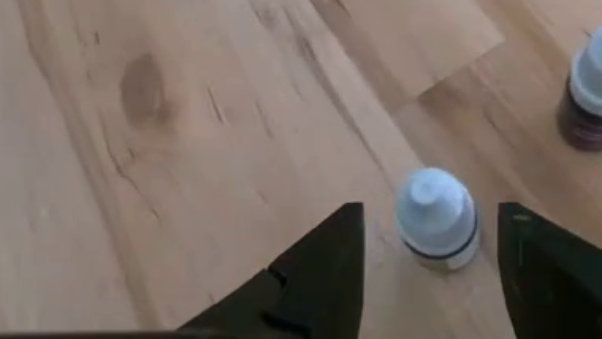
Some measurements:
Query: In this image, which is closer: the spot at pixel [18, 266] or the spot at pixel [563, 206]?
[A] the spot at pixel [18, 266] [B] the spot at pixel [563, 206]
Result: [B] the spot at pixel [563, 206]
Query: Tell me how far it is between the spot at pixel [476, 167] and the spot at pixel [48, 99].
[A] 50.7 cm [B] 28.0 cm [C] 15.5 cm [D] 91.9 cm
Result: [C] 15.5 cm
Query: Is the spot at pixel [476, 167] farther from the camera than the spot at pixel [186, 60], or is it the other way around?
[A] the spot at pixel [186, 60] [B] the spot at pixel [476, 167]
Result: [A] the spot at pixel [186, 60]
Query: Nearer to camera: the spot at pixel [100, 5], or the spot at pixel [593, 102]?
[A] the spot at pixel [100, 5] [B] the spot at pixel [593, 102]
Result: [B] the spot at pixel [593, 102]
